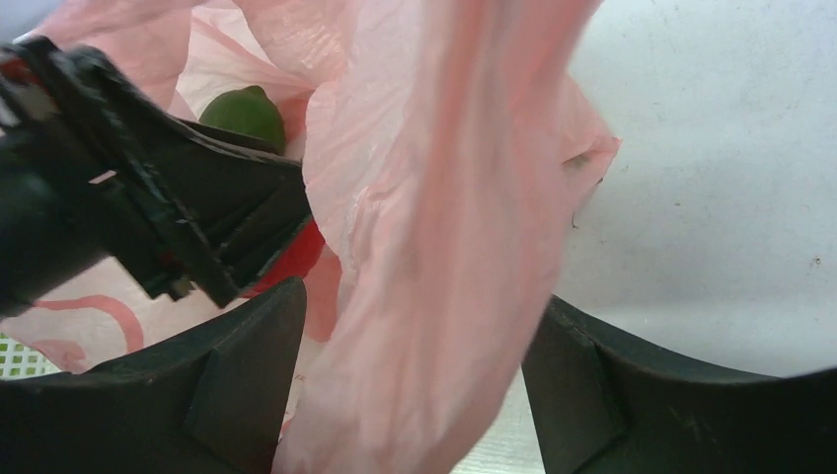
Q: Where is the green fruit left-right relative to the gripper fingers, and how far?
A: 4.6 inches left or so.
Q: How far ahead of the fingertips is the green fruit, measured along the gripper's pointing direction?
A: That'd be 6.8 inches.
